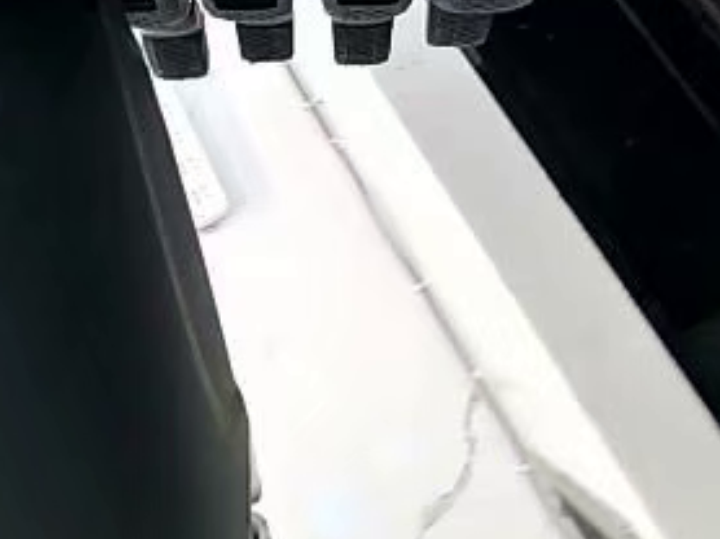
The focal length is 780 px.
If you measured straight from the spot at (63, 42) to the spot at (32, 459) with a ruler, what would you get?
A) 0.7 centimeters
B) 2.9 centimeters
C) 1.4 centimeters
B
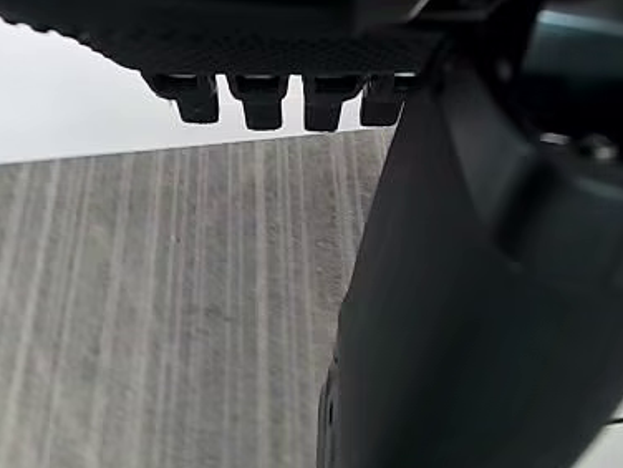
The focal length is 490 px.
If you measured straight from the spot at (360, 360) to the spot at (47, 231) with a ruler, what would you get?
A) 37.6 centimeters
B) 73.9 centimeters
B
